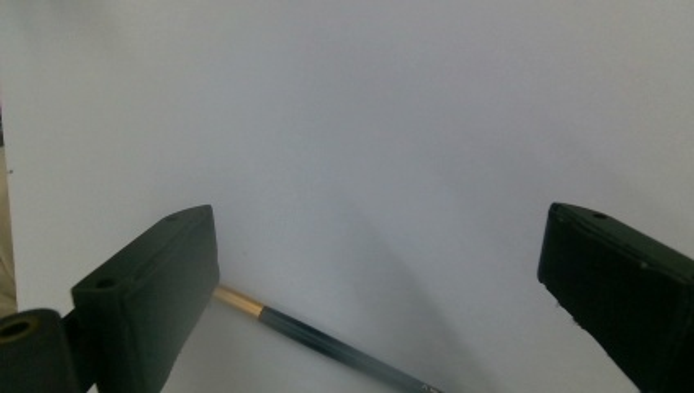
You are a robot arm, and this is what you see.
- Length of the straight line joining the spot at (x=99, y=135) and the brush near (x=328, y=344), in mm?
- 185 millimeters
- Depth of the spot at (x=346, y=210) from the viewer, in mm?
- 181 millimeters
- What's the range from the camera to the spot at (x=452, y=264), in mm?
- 165 millimeters
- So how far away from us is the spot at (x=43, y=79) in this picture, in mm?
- 239 millimeters
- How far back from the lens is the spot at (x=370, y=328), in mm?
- 153 millimeters
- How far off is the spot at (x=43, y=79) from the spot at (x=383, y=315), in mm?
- 270 millimeters
